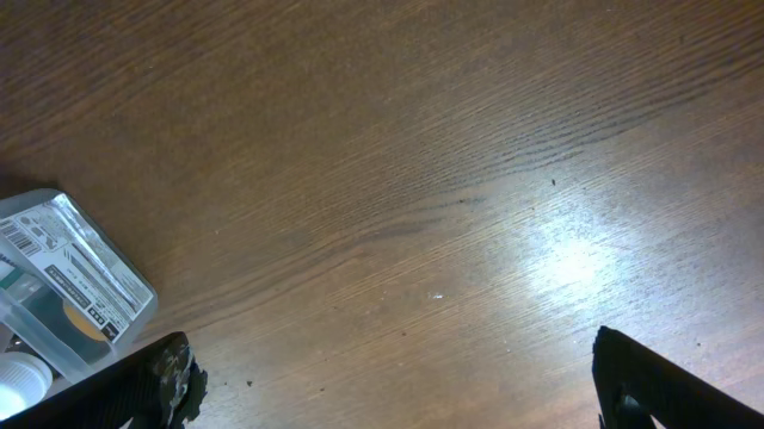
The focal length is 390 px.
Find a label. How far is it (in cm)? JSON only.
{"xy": [78, 262], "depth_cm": 23.5}
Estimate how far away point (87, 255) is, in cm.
24.5
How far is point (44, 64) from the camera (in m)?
0.236
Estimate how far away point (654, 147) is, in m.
0.278
